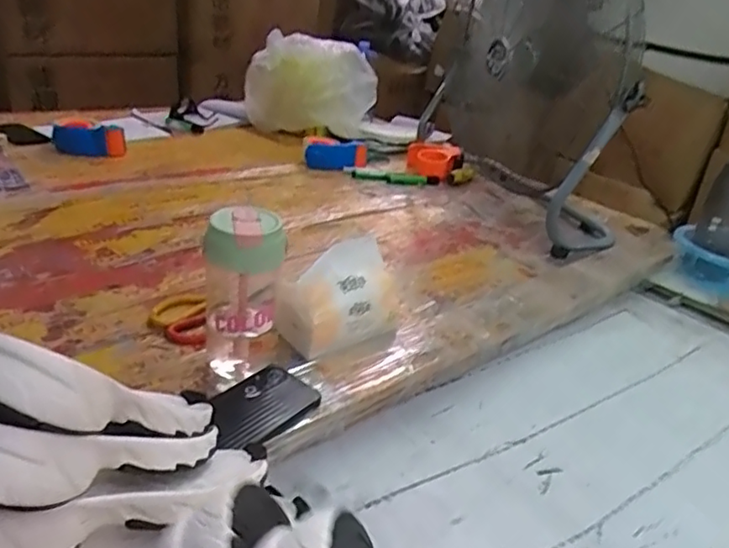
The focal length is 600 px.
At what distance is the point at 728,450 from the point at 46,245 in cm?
98.1

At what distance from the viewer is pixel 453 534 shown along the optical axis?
1.887 ft

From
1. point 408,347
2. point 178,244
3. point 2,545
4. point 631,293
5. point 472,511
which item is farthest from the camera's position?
point 631,293

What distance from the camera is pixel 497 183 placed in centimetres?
147.9

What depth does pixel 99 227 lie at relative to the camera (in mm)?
1000

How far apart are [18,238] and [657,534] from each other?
942 millimetres

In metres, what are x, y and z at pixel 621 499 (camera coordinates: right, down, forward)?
(0.277, 0.243, 0.644)

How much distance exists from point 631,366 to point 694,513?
0.908 ft

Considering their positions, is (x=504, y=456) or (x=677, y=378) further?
(x=677, y=378)

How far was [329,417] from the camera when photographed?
0.65 m

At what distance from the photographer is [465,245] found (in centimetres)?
113.5

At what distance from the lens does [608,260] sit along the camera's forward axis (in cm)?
109.7

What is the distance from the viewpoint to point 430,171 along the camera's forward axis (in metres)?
1.46

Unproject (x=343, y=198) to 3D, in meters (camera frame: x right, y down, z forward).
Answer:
(-0.045, -0.158, 1.254)

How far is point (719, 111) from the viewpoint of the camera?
6.307ft

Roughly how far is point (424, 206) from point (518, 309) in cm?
47.5

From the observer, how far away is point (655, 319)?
40.23 inches

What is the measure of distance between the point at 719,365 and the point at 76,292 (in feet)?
3.10

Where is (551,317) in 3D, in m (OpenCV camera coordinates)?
(0.279, 0.065, 0.889)

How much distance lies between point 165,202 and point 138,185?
0.413 ft

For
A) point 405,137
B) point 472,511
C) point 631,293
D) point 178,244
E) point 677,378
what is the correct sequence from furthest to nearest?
point 405,137 > point 631,293 > point 178,244 > point 677,378 > point 472,511

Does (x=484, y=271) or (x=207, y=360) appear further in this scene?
(x=484, y=271)
